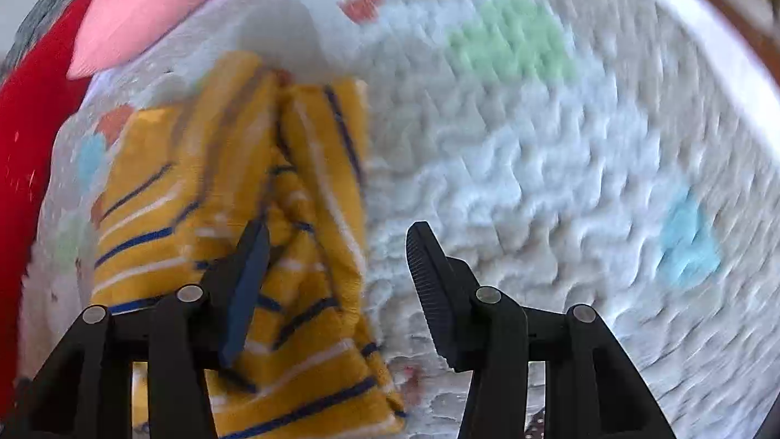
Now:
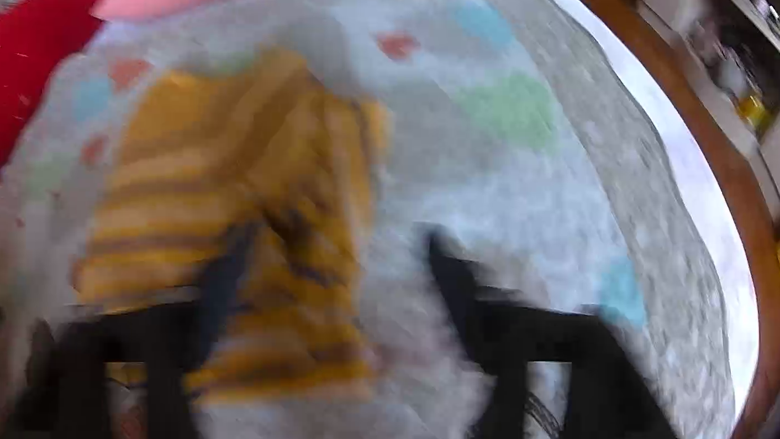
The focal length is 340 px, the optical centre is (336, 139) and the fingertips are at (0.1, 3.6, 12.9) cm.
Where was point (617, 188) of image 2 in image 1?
[655, 106]
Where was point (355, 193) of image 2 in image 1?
[338, 194]
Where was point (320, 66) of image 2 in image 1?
[290, 57]
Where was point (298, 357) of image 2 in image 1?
[312, 397]
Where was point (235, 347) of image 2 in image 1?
[248, 393]
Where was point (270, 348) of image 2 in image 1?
[282, 391]
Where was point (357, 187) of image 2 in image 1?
[340, 187]
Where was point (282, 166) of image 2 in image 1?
[255, 184]
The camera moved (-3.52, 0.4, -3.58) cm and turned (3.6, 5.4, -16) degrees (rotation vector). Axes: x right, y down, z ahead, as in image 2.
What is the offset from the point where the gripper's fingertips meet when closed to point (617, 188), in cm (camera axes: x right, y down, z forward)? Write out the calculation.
In image 1: (655, 106)
Lens distortion: too large to triangulate
Depth by eye ≈ 17.9 cm
Right of the camera ≈ 20.1 cm
Down from the camera ≈ 3.5 cm
Offset = (right, down, depth) - fingertips = (20.1, 3.5, 17.9) - (0.1, 3.6, 12.9) = (20.0, -0.1, 5.0) cm
Would closing now pinch that exact spot? no
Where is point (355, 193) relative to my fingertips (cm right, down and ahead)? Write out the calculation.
In image 1: (338, 194)
Lens distortion: small
Corrected for the turn = (338, 194) rotated by (-3.6, -5.4, 16) degrees = (288, 210)
Shift in x = 288 - 355 = -67 px
Pixels from centre = 288 - 336 = -48 px
Depth = (focal length × move right - pixels from centre × move ahead) / shift = (340 × (-3.52) - (-48) × (-3.58)) / (-67) = (-1196.8 - 171.84) / (-67) = -1368.64 / (-67) = 20.4 cm
Right of the camera = (x - centre x) × depth / focal length = (355 - 336) × 20.4 / 340 = 1.1 cm
Down from the camera = (y - centre y) × depth / focal length = (193 - 139) × 20.4 / 340 = 3.2 cm
Offset = (right, down, depth) - fingertips = (1.1, 3.2, 20.4) - (0.1, 3.6, 12.9) = (1.0, -0.4, 7.5) cm
Would closing now pinch that exact spot? no
